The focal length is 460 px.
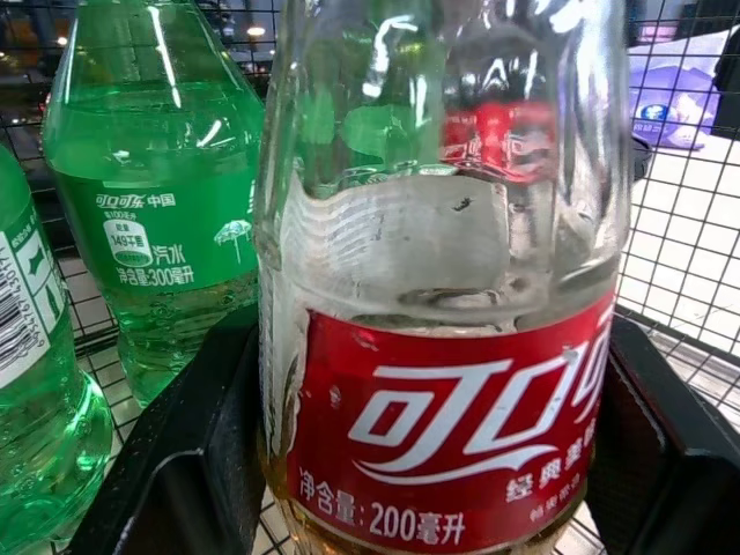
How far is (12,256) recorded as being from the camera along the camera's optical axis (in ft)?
0.294

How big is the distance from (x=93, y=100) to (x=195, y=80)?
0.024 m

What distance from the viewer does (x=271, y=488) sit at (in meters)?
0.070

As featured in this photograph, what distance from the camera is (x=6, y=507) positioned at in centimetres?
10.5

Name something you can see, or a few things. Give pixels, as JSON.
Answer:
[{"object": "bottle", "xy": [446, 231]}]

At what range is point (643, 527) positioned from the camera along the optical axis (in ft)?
0.203

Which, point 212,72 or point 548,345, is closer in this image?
point 548,345

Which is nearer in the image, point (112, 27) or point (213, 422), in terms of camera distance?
point (213, 422)

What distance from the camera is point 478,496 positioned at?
5.7cm

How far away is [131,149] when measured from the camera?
0.341 feet

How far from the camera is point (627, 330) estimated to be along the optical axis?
0.239 ft

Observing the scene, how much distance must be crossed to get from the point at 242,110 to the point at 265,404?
8.5cm

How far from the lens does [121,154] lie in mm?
104

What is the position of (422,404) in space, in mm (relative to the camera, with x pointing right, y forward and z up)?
(6, 55, -15)

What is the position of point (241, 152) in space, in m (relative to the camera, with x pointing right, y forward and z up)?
(-0.033, 0.116, 0.033)

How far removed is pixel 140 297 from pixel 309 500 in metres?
0.080

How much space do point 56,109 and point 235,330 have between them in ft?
0.256
